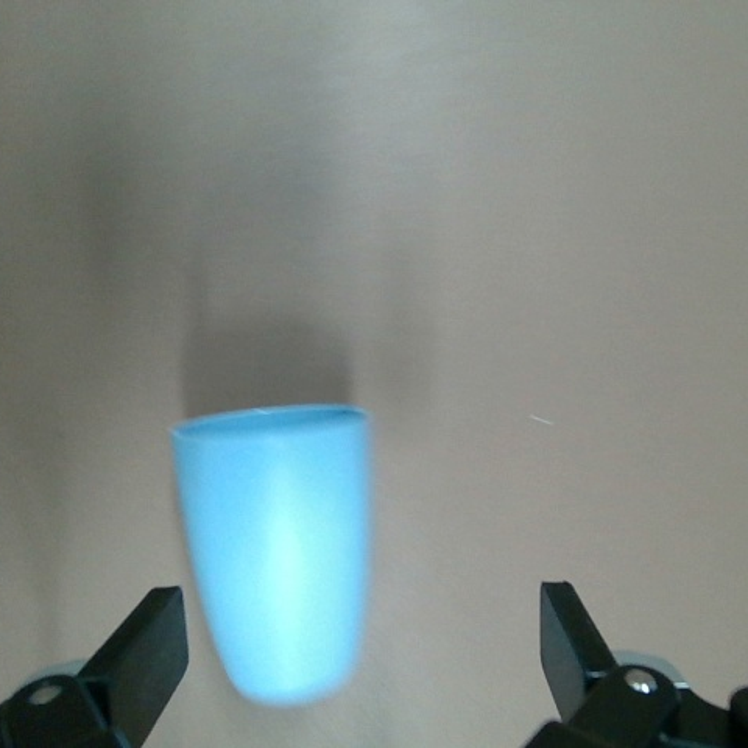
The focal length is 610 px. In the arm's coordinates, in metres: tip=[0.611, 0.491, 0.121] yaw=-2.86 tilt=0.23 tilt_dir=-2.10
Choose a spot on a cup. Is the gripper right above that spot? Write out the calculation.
Cup: at (276, 546)
Going straight down, the gripper lands at: (348, 549)
Error right in the image ≈ -0.025 m
Error up in the image ≈ 0.004 m
Image right, in the arm's axes = (cos(yaw), sin(yaw)) = (cos(-2.86), sin(-2.86)) = (-0.961, -0.278)
Image up, in the arm's axes = (-sin(yaw), cos(yaw)) = (0.278, -0.961)
Move = error right × image right + error up × image up = -0.025 × (-0.961, -0.278) + 0.004 × (0.278, -0.961) = (0.025, 0.003) m
New position = tip + move = (0.611, 0.491) + (0.025, 0.003) = (0.636, 0.494) m
Length of the move = √(0.025² + 0.003²) = 0.025 m
Lined up (within 0.02 m)? 0.025 ≥ 0.02, so no
